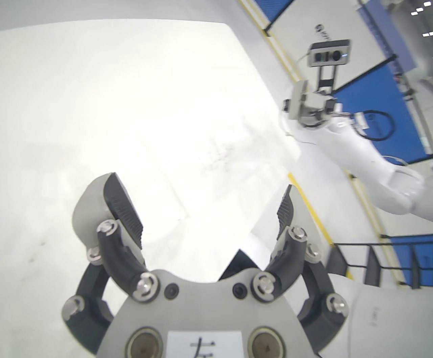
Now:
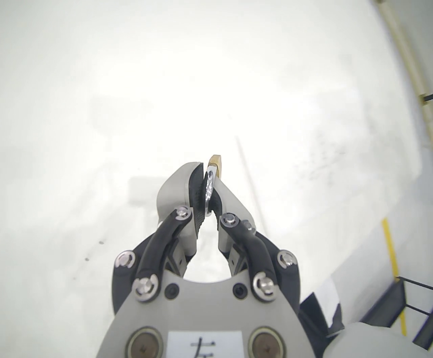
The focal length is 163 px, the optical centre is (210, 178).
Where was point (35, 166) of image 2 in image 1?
out of view
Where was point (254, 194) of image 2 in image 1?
[170, 186]
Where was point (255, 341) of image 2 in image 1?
on the gripper
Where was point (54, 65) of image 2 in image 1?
out of view
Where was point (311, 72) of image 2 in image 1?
[196, 99]
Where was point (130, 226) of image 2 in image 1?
[66, 228]
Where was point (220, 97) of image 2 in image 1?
[129, 121]
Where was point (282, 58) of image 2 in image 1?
[173, 91]
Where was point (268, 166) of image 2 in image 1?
[176, 165]
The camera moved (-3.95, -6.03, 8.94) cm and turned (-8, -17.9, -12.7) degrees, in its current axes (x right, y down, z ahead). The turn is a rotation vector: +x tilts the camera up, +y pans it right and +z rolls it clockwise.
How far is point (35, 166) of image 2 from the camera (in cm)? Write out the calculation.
Same point in image 1: out of view, so can't triangulate
Depth ≈ 16.2 cm
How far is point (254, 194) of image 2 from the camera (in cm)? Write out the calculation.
Same point in image 1: (170, 186)
Lens distortion: small
With the camera's turn undone = (170, 186) rotated by (8, 17.9, 12.7) degrees = (223, 160)
Disparity in y = 160 − 194 = -34 px
Pixels from centre = 160 − 178 = -18 px
Depth = (focal length × move down − pixels from centre × move ahead) / disparity = (163 × (-6.03) − (-18) × 8.94) / (-34) = (-982.89 − (-160.92)) / (-34) = -821.97 / (-34) = 24.2 cm
